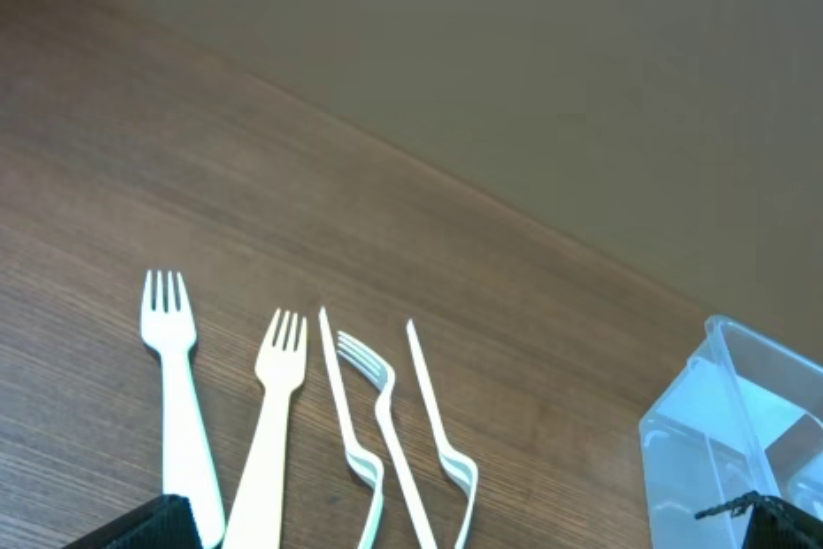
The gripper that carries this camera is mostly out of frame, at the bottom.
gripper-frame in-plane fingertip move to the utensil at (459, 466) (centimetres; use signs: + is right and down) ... (-1, 14)
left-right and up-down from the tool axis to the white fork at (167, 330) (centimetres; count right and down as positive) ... (-16, 6)
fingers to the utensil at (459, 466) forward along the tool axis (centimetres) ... 18
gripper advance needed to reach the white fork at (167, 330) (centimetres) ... 19
